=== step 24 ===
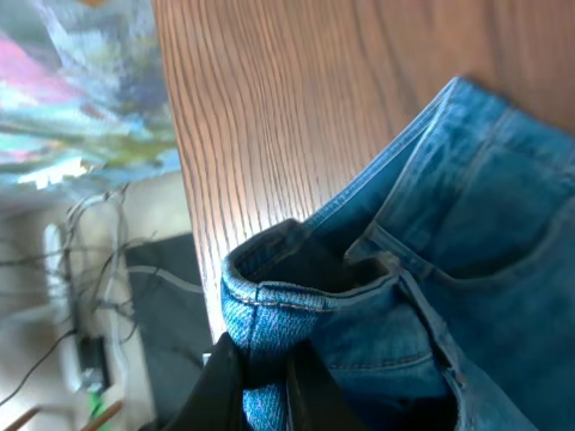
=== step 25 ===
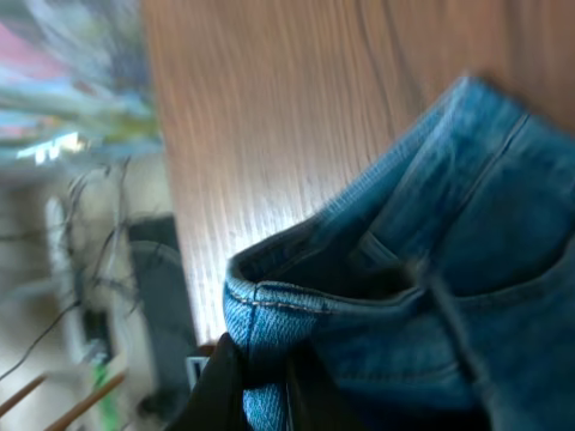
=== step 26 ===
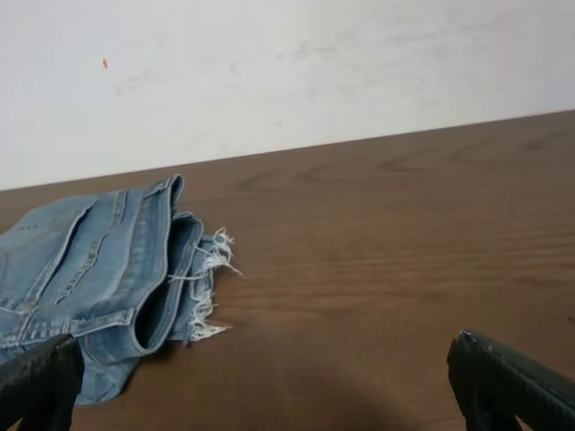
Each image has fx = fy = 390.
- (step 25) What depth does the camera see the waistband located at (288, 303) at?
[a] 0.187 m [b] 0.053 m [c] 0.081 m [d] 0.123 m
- c
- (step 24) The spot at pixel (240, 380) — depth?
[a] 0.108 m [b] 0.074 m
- b
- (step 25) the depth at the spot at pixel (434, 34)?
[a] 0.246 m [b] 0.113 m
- a
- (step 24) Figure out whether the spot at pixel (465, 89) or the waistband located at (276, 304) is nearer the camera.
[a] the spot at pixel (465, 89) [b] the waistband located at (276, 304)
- b
